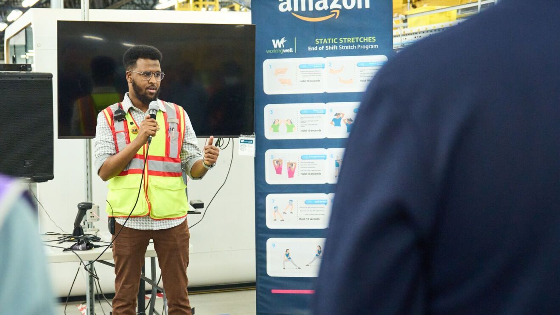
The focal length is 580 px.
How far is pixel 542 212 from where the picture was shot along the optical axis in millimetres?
587

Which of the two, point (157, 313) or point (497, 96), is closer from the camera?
point (497, 96)

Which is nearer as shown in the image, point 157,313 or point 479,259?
point 479,259

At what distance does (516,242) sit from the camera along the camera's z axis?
592 mm

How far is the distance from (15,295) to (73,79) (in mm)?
3494

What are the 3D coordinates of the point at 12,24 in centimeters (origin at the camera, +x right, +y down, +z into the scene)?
(-249, -124, 541)

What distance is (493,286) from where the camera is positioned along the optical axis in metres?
0.61

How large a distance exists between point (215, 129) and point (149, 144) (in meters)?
0.75

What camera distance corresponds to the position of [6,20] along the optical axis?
17.3 m

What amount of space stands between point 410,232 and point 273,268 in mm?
3292

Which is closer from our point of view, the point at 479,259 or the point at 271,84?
the point at 479,259

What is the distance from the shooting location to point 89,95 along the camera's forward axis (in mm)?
3801

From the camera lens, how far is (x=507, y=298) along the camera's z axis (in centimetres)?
61

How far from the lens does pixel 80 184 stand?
4758 mm

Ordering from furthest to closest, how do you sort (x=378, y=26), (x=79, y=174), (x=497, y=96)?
(x=79, y=174), (x=378, y=26), (x=497, y=96)

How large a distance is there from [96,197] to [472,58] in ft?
15.1

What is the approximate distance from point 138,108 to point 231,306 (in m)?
2.19

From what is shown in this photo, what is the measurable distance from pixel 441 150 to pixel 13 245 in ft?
1.37

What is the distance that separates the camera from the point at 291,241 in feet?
12.5

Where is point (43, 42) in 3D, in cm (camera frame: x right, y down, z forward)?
(-190, -92, 466)

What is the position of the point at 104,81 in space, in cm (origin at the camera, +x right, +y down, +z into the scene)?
(-115, -50, 382)

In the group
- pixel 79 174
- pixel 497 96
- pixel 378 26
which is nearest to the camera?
pixel 497 96

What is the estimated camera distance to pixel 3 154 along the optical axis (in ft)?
10.6
